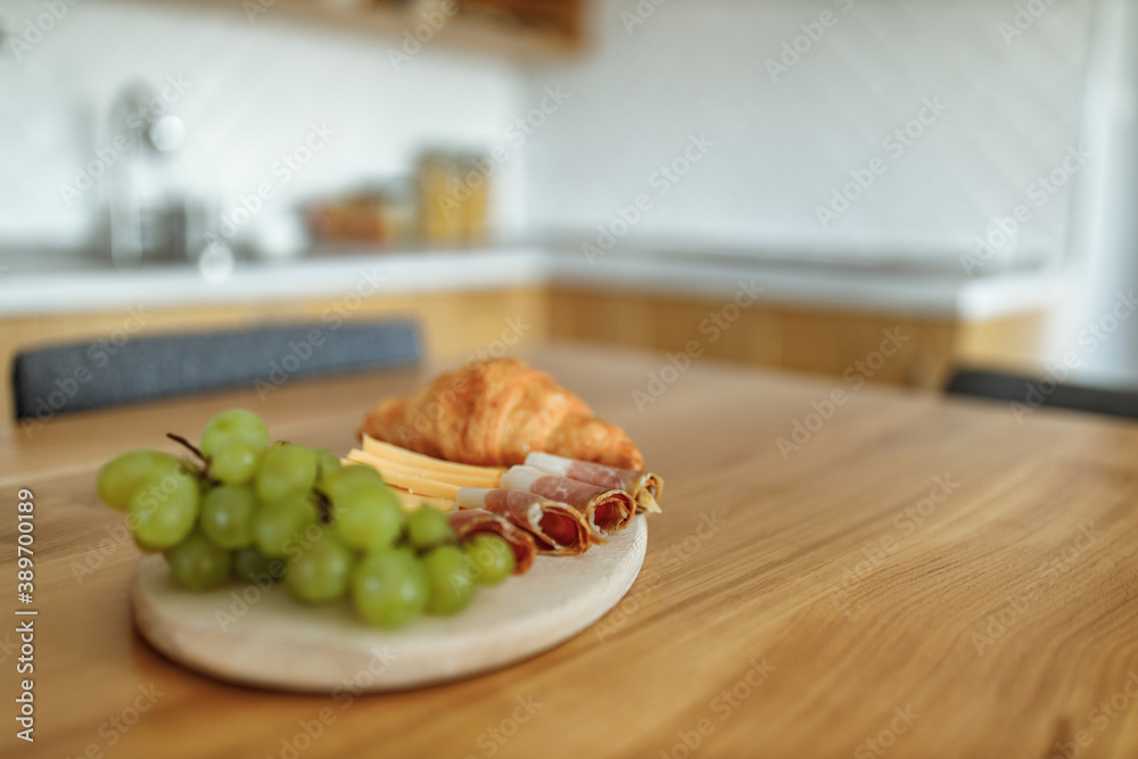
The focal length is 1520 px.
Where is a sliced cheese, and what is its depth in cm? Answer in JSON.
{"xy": [429, 471], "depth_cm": 71.8}
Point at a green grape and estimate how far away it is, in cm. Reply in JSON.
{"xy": [132, 475], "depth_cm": 60.0}
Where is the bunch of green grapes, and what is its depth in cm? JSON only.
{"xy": [298, 525], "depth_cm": 56.7}
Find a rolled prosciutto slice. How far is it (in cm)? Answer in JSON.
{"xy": [534, 518], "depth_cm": 62.7}
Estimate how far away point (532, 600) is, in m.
0.59
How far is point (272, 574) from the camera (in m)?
0.59
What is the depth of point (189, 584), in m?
0.58
